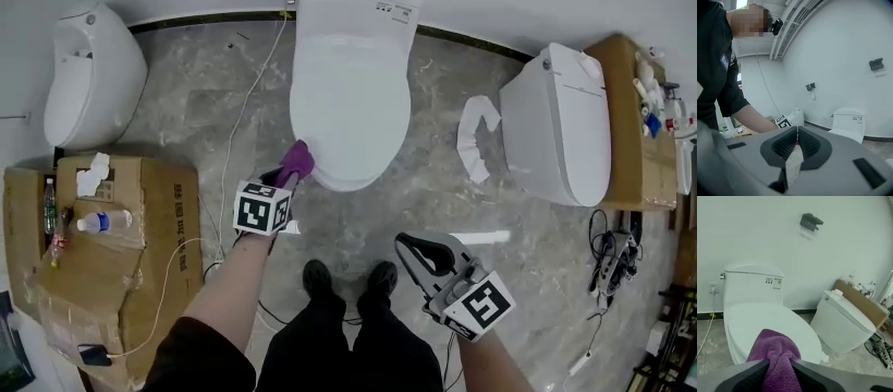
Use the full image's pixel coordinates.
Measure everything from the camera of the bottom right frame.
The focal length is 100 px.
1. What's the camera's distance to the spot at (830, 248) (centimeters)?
~113.2 cm
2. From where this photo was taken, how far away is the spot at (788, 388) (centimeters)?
~6.1 cm
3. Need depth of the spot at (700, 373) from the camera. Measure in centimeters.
~34.3 cm
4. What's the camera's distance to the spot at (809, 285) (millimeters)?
~1271 mm
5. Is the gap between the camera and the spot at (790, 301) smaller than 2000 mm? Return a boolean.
true
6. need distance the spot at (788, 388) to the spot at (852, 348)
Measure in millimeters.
~1234 mm
